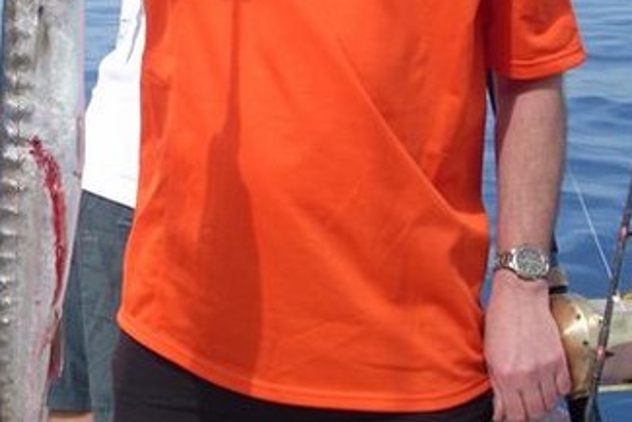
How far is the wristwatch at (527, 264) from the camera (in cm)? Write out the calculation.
Endpoints: (494, 260), (554, 267)
Actual size ~ 6.6 cm
Apparent size = sqrt((554 - 494)**2 + (267 - 260)**2) = 60 px
Focal length ~ 1910 px
Depth = focal length * actual size / apparent size = 1910 * 6.6 / 60 = 210.1 cm
